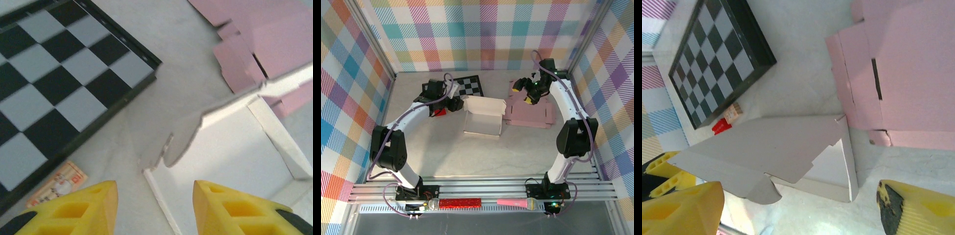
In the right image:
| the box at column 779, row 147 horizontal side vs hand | left |
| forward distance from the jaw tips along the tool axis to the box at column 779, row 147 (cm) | 12.2 |
